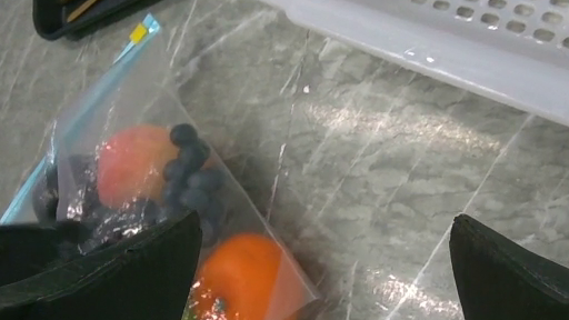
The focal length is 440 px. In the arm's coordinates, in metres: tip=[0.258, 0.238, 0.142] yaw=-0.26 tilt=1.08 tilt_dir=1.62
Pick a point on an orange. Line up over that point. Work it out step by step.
Orange: at (248, 289)
Where the gripper would land: (440, 222)
Offset right in the image ≈ -0.101 m
Offset up in the image ≈ -0.039 m
Image right, in the arm's axes = (cos(yaw), sin(yaw)) = (cos(-0.26), sin(-0.26)) = (0.966, -0.257)
Image up, in the arm's axes = (-sin(yaw), cos(yaw)) = (0.257, 0.966)
Move = offset right × image right + offset up × image up = -0.101 × (0.966, -0.257) + (-0.039) × (0.257, 0.966) = (-0.108, -0.012) m
Goal = tip + move = (0.258, 0.238) + (-0.108, -0.012) = (0.150, 0.226) m
Distance to move = √((-0.108)² + (-0.012)²) = 0.109 m
Lined up already (within 0.02 m)? 0.109 ≥ 0.02, so no
